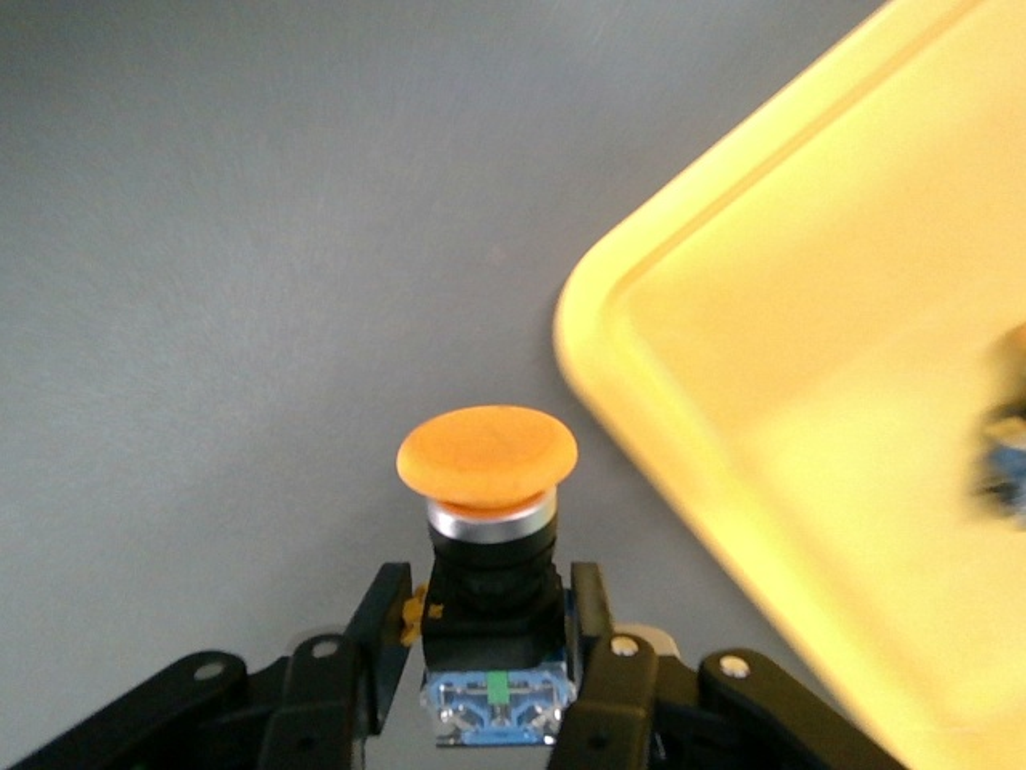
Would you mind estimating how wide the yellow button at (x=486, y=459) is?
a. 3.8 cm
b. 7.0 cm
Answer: a. 3.8 cm
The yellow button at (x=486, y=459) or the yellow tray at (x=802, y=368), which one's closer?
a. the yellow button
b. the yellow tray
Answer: a. the yellow button
